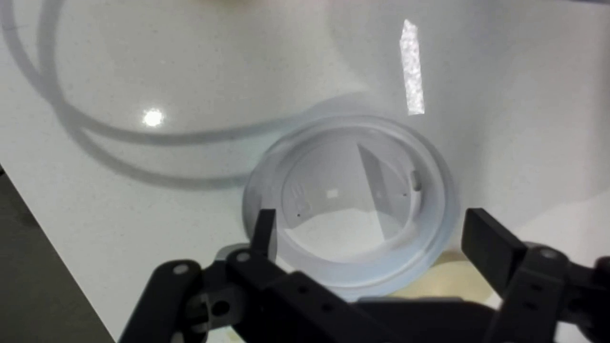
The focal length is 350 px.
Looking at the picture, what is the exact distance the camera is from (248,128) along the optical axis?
0.15m

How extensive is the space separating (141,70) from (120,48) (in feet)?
0.04

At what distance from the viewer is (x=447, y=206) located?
6.70 inches

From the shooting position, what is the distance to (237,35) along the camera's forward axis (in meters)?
0.14

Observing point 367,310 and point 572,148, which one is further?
point 572,148

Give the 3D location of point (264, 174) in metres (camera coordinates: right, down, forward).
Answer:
(-0.020, 0.001, 0.163)

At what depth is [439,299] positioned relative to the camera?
9.8cm

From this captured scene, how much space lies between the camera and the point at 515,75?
0.15m

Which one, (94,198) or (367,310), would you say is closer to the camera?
(367,310)

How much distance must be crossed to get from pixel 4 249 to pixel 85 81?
141.6 centimetres

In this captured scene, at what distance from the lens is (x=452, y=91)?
15.0 cm

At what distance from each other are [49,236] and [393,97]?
0.18 meters

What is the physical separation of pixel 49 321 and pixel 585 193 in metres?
1.65

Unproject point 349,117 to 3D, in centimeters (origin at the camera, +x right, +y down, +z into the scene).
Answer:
(1.8, -2.4, 15.3)

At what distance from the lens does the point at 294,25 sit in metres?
0.14

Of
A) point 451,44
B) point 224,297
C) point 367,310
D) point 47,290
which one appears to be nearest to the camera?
point 367,310

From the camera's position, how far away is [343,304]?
0.282ft

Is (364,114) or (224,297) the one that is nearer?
(224,297)

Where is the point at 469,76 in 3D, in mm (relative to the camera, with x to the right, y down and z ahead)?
(68, -41, 147)

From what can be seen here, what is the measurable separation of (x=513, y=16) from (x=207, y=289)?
0.500ft

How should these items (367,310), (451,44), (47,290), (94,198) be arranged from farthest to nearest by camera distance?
(47,290) > (94,198) > (451,44) > (367,310)

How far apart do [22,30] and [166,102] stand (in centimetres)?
5.8

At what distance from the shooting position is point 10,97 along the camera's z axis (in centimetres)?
14.6
